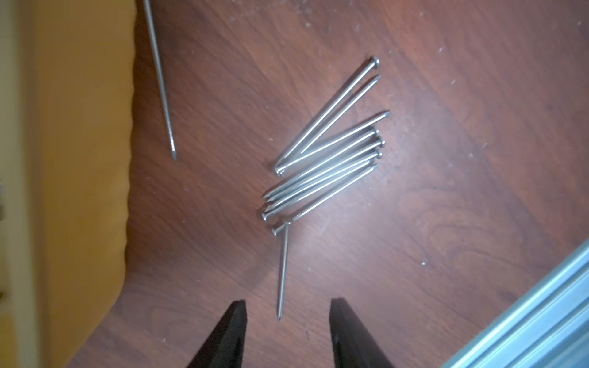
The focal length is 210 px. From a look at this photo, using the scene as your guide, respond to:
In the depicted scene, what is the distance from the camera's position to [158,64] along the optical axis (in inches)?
4.23

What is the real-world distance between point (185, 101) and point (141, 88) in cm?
2.2

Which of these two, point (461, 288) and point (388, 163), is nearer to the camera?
point (388, 163)

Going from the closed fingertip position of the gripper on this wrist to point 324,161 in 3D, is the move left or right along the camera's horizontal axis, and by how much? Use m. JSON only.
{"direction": "right", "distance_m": 0.021}

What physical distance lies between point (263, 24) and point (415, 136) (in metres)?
0.107

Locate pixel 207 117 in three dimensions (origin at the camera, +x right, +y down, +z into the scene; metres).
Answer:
(-0.047, -0.038, 0.117)

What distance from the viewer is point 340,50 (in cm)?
11.3

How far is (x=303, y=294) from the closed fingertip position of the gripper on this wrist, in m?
0.060

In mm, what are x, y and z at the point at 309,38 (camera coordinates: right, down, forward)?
(11, -76, 111)

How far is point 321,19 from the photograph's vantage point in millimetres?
109

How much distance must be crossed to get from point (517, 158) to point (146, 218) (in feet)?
0.798

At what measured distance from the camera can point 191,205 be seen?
0.129 metres

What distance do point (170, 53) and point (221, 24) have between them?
0.099ft

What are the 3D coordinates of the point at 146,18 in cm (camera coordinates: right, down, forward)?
(-7.1, -7.9, 10.2)

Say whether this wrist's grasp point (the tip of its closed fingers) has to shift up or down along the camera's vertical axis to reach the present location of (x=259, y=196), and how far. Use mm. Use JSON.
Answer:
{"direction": "up", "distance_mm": 46}

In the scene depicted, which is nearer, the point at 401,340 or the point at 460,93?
the point at 460,93

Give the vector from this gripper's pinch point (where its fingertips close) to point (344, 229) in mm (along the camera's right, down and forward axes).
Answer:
(37, -24, 45)

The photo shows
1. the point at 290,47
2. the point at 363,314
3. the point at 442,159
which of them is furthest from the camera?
the point at 363,314

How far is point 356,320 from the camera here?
78 millimetres

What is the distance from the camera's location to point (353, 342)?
6.6cm

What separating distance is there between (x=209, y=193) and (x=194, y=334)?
0.104 m

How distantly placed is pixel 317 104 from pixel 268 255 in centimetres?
9.6

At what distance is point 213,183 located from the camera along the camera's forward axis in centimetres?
12.6

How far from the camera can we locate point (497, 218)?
0.147 meters

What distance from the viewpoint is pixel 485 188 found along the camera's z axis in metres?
0.140

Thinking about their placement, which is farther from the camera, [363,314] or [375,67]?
[363,314]

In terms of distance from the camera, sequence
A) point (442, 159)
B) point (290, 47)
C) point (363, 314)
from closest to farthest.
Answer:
1. point (290, 47)
2. point (442, 159)
3. point (363, 314)
